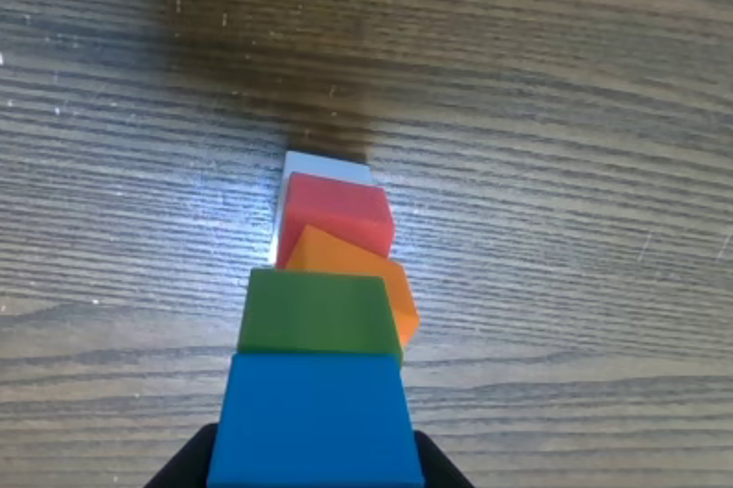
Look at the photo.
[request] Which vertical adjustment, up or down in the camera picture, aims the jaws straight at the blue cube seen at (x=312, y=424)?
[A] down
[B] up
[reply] B
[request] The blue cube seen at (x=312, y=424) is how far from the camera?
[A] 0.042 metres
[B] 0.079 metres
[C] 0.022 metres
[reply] B
